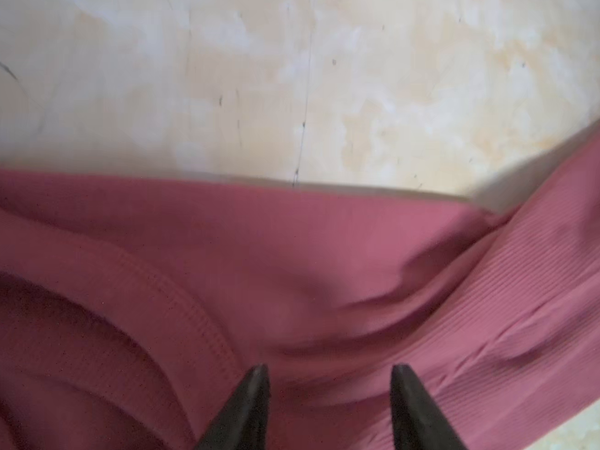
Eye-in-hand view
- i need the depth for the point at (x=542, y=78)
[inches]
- Roughly 7.4 in.
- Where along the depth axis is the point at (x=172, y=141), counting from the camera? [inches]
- Roughly 4.9 in.
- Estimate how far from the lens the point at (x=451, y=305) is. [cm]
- Roughly 12.5 cm.
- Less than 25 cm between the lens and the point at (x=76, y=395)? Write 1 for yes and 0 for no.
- 1
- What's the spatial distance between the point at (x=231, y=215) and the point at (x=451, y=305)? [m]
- Roughly 0.096 m.
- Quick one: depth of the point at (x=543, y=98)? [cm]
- Roughly 18.6 cm.
